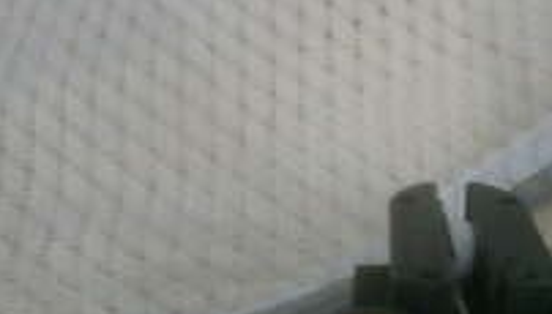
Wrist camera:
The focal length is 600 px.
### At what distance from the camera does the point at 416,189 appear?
about 95 mm

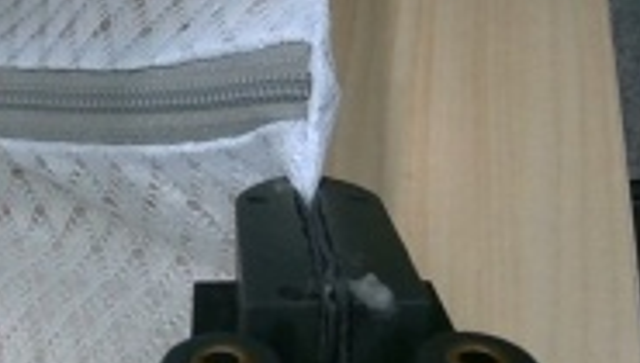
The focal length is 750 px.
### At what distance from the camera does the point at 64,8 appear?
about 157 mm

